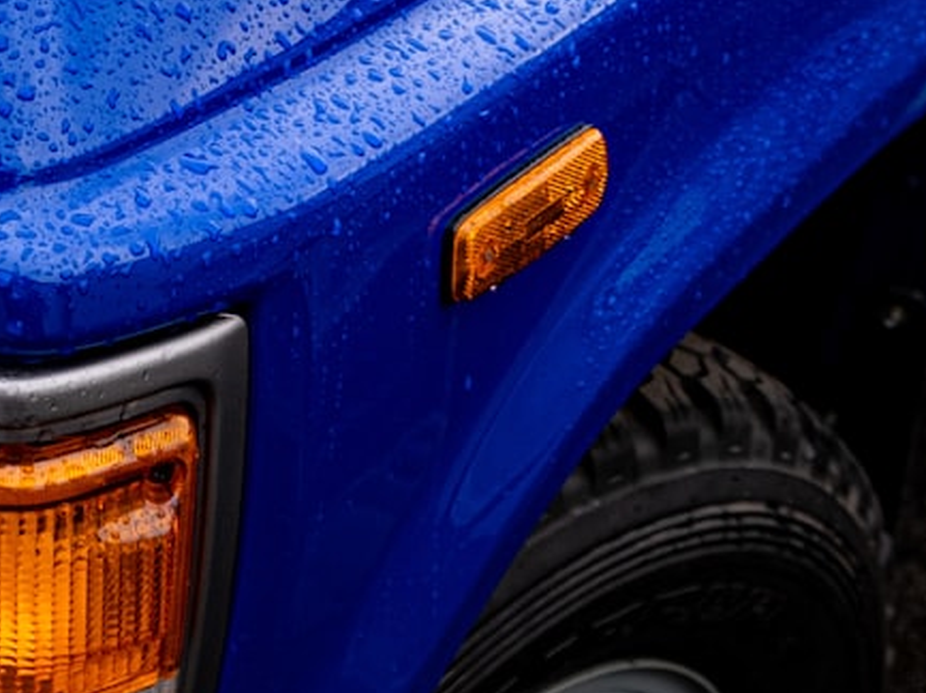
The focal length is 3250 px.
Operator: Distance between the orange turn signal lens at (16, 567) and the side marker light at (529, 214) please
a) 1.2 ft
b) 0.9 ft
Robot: b) 0.9 ft
